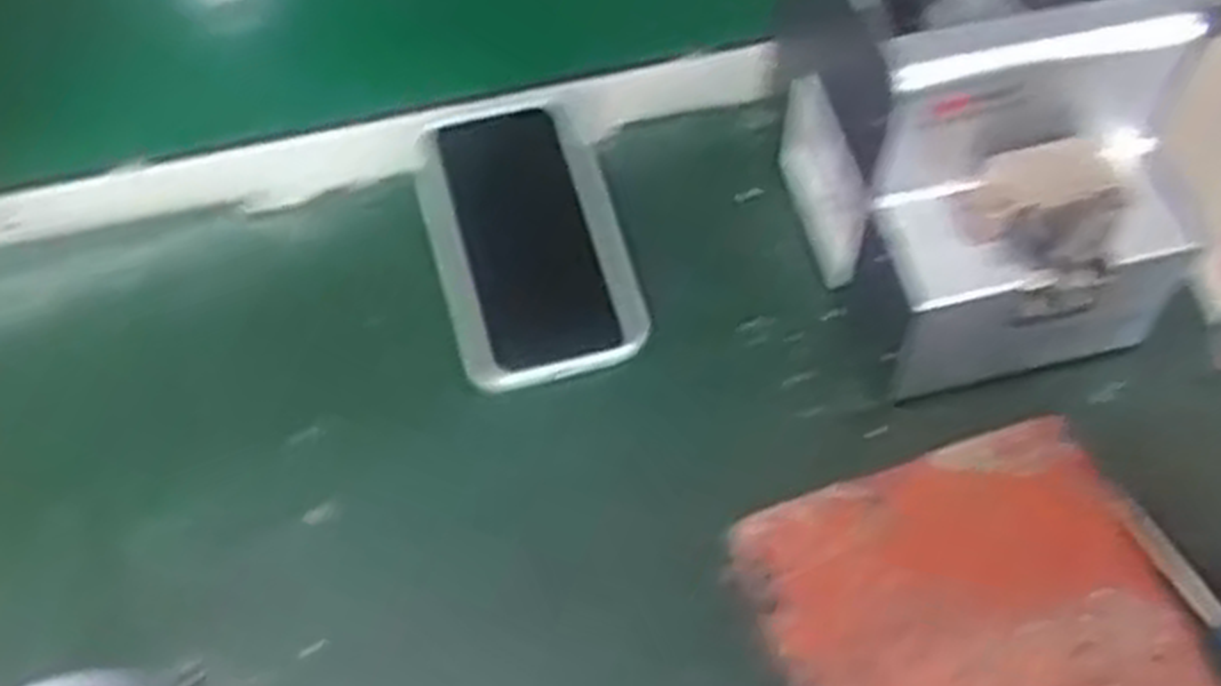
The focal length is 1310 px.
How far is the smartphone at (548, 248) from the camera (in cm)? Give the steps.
Edge pixels: (495, 112), (566, 378)
Actual span parallel to the image plane ≈ 12.5 cm
Apparent span = √((566 - 495)² + (378 - 112)²) = 275 px
Depth = focal length × actual span / apparent span = 1310 × 12.5 / 275 = 59.5 cm
